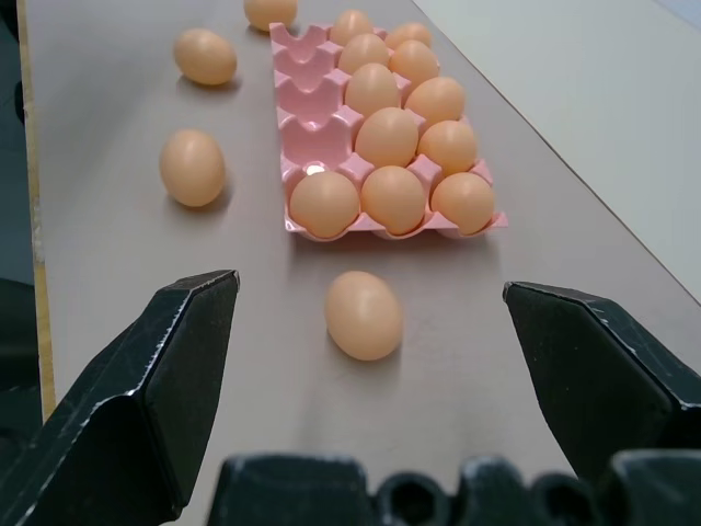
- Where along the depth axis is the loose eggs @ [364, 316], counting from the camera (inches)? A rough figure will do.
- 8 inches
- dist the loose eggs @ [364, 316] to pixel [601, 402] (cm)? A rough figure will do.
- 14 centimeters
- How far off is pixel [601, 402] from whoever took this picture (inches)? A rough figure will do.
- 3 inches
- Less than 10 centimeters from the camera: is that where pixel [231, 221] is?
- no
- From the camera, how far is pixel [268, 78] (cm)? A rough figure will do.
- 37 centimeters
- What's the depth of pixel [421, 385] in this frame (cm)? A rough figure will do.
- 22 centimeters
